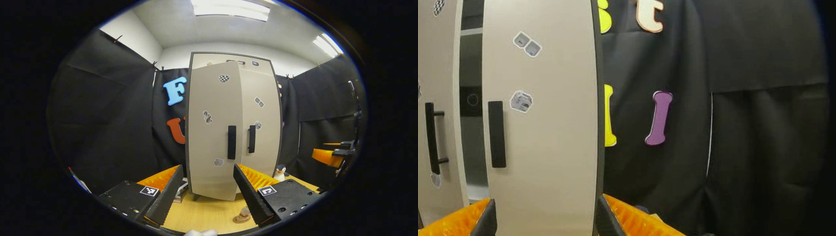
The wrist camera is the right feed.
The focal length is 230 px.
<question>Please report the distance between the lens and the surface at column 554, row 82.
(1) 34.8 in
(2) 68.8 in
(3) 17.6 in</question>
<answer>(3)</answer>
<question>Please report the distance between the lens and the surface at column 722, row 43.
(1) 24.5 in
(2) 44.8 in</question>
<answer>(2)</answer>
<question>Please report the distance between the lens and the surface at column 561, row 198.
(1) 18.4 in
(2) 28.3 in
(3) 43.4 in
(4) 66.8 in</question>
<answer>(1)</answer>
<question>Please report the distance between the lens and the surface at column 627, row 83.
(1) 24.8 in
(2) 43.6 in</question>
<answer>(2)</answer>
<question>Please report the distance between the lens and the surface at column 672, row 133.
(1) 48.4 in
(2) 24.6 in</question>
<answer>(1)</answer>
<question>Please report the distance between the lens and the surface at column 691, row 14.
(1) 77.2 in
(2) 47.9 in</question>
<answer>(2)</answer>
